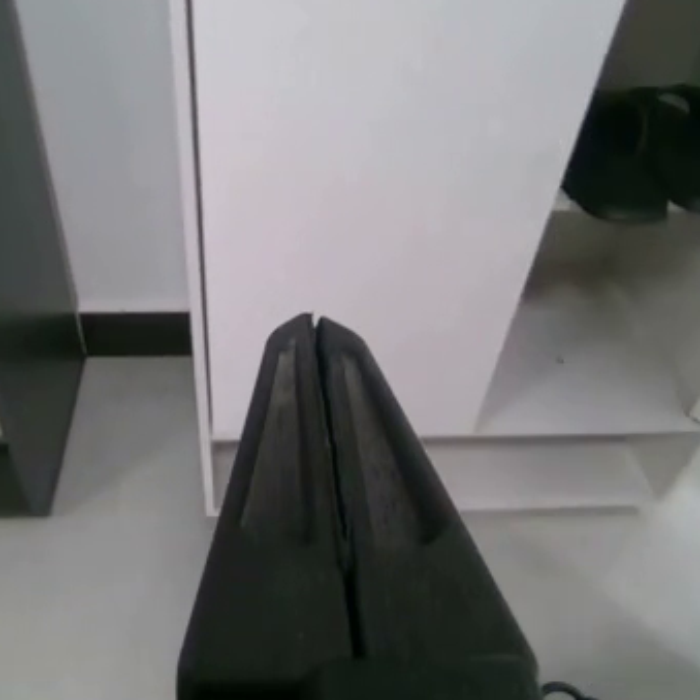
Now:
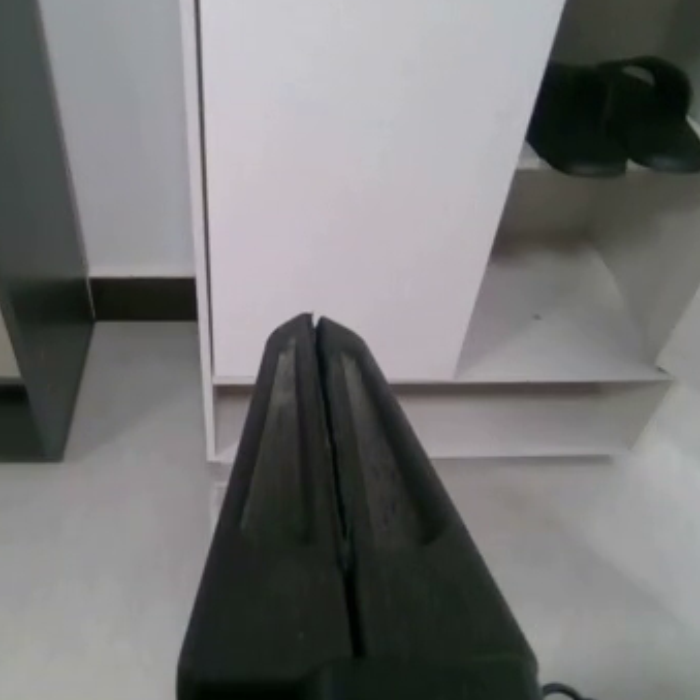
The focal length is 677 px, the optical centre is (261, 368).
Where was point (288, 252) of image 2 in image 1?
[294, 306]
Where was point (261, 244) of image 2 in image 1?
[264, 297]
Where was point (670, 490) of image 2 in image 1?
out of view
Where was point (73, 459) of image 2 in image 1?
[62, 511]
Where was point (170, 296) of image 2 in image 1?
[166, 330]
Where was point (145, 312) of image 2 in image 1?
[140, 348]
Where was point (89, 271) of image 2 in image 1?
[78, 306]
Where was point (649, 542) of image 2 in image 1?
[682, 603]
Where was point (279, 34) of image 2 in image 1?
[286, 73]
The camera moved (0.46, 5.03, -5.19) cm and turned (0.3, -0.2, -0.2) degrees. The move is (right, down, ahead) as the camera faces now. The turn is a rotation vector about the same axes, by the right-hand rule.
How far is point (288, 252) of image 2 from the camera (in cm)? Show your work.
Match in image 1: (294, 306)
Lens distortion: small
Without the rotation = (294, 306) rotated by (-0.3, 0.2, 0.2) degrees = (297, 310)
Disparity in y = 310 - 252 = 58 px
Pixels from centre = 310 - 368 = -58 px
Depth = (focal length * move down - pixels from centre * move ahead) / disparity = (677 * 5.03 - (-58) * (-5.19)) / 58 = (3405.31 - 301.02) / 58 = 3104.29 / 58 = 53.5 cm
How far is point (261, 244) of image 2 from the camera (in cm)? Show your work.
Match in image 1: (264, 297)
Lens distortion: small
Without the rotation = (264, 297) rotated by (-0.3, 0.2, 0.2) degrees = (267, 301)
Disparity in y = 301 - 244 = 57 px
Pixels from centre = 301 - 368 = -67 px
Depth = (focal length * move down - pixels from centre * move ahead) / disparity = (677 * 5.03 - (-67) * (-5.19)) / 57 = (3405.31 - 347.73) / 57 = 3057.58 / 57 = 53.6 cm
